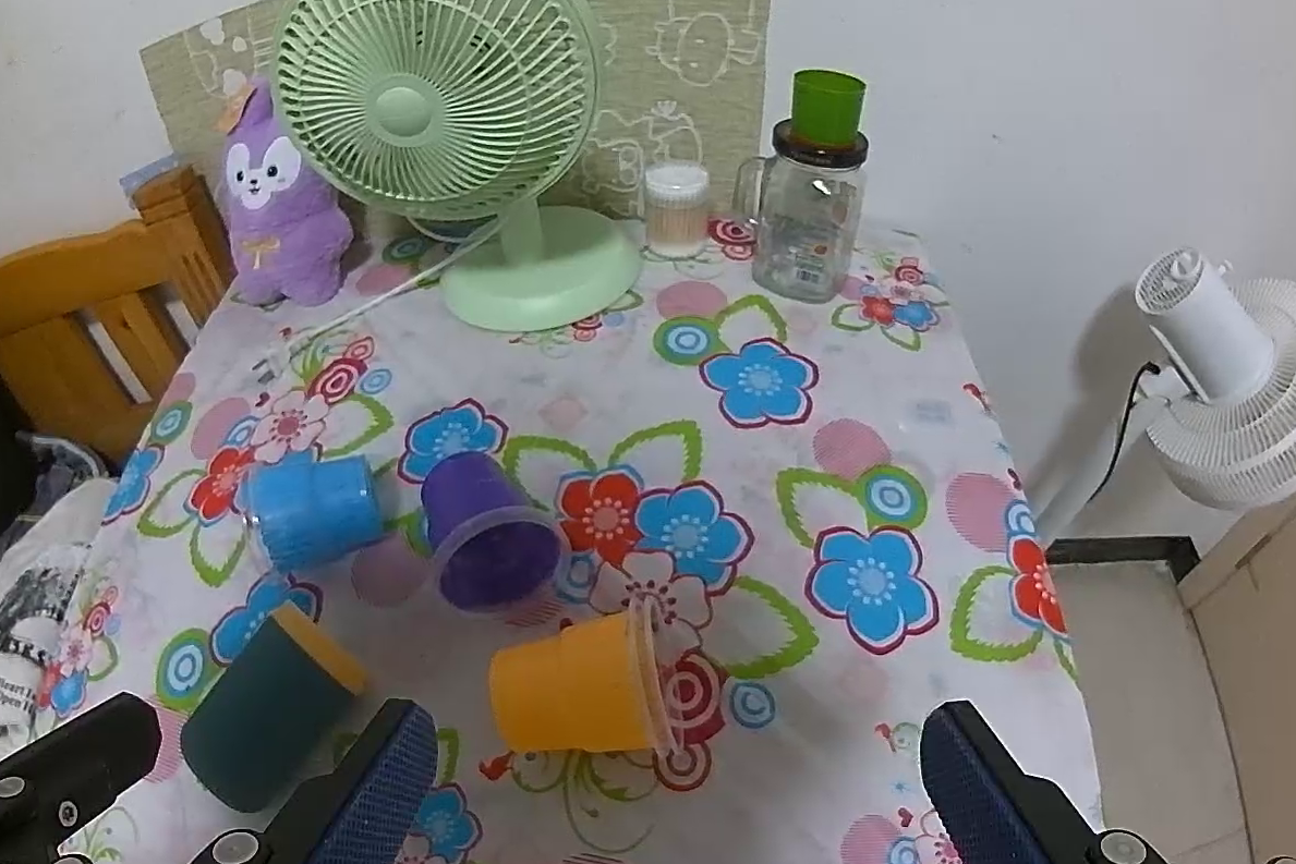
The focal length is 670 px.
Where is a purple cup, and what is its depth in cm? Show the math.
Location: (497, 550)
Edge pixels: (423, 481), (533, 594)
Size in the image = √((533 - 423)² + (594 - 481)²) = 158 px
True size ≈ 9.1 cm
Distance = focal length · true size / size in the image = 670 · 9.1 / 158 = 38.6 cm
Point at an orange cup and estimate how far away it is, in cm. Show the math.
Location: (582, 688)
Edge pixels: (568, 629), (587, 750)
Size in the image = √((587 - 568)² + (750 - 629)²) = 122 px
True size ≈ 5.7 cm
Distance = focal length · true size / size in the image = 670 · 5.7 / 122 = 31.3 cm
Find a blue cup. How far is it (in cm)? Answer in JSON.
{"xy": [310, 511], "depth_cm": 34.8}
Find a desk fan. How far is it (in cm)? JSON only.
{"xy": [437, 78], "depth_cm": 29.7}
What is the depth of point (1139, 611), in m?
1.17
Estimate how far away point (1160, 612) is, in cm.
116.7
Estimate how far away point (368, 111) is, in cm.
30.9
